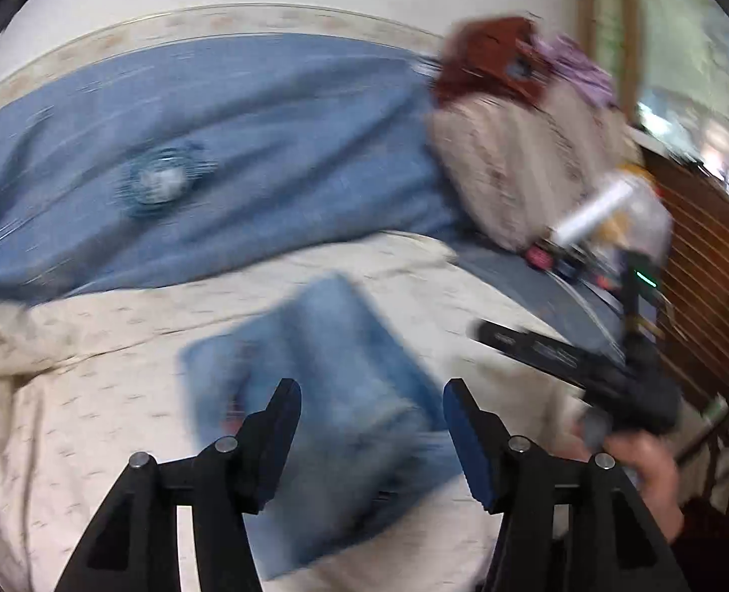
Compute the depth of point column 153, row 273 in camera coordinates.
Options: 8.2 cm | 17.6 cm | 37.8 cm
Answer: 37.8 cm
Tell me the distance between the camera and the round tufted button located at column 159, row 187.
Options: 24.2 cm | 36.1 cm
Answer: 36.1 cm
I'm checking: point column 202, row 464 further than 3 cm from the camera?
Options: No | Yes
Answer: Yes
I'm trying to tell which is farther from the camera, point column 250, row 242 or point column 183, row 427.
Options: point column 183, row 427 | point column 250, row 242
Answer: point column 250, row 242
How far back from the lens is point column 526, row 247?
Options: 56.8 cm | 30.5 cm
Answer: 56.8 cm
In this picture, how far from the camera is point column 271, row 240?
Options: 44.7 cm | 21.6 cm | 92.6 cm
Answer: 44.7 cm
Estimate depth: point column 190, row 242.
Options: 118.4 cm | 201.3 cm | 69.7 cm | 41.0 cm
Answer: 41.0 cm
How far is point column 202, row 464 away from the round tufted button located at column 159, row 187?
Options: 90.4 cm | 44.5 cm
Answer: 44.5 cm
